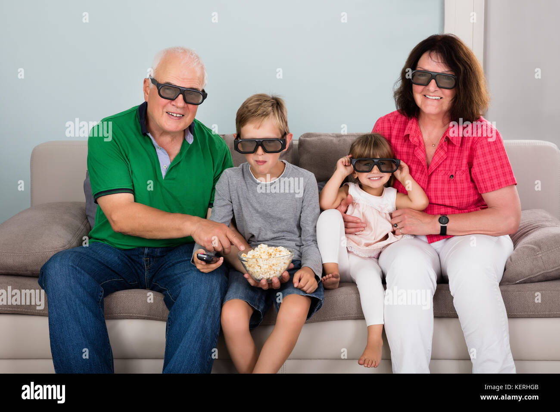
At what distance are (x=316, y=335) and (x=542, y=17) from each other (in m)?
2.59

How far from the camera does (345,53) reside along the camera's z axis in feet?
11.0

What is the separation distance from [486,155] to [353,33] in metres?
1.63

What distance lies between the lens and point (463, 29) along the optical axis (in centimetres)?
329

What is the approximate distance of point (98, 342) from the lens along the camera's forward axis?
166 centimetres

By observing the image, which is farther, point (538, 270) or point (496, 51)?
point (496, 51)

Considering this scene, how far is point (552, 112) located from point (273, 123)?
6.82ft

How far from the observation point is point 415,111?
2275 millimetres

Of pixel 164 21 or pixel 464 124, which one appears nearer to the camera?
pixel 464 124

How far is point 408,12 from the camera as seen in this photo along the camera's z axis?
10.8ft

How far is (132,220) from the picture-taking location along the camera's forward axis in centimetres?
184

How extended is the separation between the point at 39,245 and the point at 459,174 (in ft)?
5.79

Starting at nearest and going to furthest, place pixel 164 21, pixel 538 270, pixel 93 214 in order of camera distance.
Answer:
1. pixel 538 270
2. pixel 93 214
3. pixel 164 21

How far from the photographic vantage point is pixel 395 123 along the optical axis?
2281 millimetres

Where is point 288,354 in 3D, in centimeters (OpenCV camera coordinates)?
(3, 51, 172)

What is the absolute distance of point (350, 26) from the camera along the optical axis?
10.9 feet

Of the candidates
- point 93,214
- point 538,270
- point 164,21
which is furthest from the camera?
point 164,21

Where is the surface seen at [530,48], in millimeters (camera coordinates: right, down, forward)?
(1626, -1025, 3211)

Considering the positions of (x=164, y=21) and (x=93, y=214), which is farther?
(x=164, y=21)

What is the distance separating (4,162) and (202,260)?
8.02 feet

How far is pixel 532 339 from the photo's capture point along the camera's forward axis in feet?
6.19

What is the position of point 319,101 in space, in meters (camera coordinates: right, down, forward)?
(0.27, -0.71, 3.37)

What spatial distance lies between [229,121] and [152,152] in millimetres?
1467
